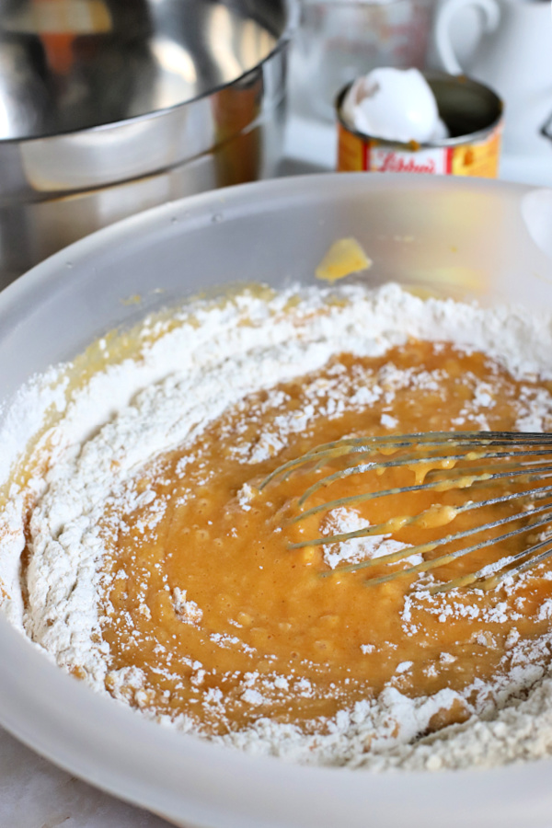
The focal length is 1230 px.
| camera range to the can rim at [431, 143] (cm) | 55.9 |
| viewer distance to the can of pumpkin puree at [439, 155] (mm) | 563 |
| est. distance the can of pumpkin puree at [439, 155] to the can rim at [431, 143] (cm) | 0.7 |
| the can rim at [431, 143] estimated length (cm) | 7.5 |
